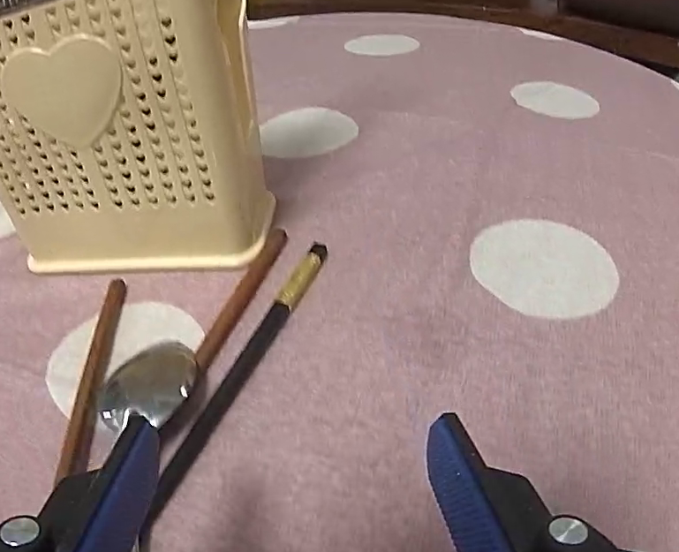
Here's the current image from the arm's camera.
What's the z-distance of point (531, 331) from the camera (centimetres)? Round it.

approx. 21 centimetres

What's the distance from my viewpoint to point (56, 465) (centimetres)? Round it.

approx. 17 centimetres

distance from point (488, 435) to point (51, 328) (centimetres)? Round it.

approx. 19 centimetres

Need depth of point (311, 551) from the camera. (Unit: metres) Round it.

approx. 0.15 metres

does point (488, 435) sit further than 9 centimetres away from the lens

yes

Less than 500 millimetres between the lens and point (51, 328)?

yes

